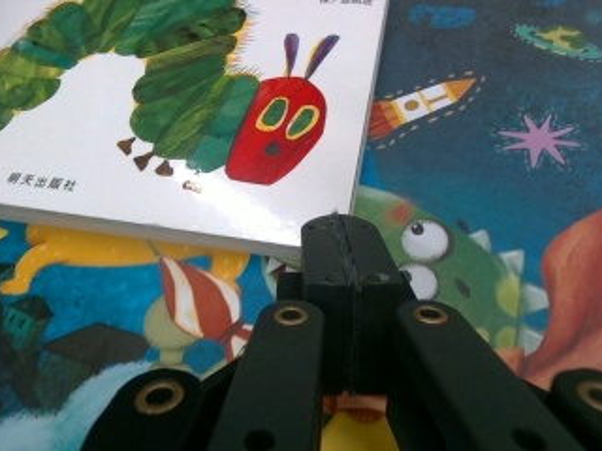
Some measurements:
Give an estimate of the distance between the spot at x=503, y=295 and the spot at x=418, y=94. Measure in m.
~0.074 meters

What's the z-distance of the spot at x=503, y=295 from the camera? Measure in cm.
~10.4 centimeters

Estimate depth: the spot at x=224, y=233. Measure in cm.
~9.7 centimeters

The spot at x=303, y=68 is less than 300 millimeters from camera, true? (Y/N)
Y

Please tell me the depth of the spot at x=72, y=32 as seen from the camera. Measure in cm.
~16.4 centimeters

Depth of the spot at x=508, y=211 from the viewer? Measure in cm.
~11.5 centimeters

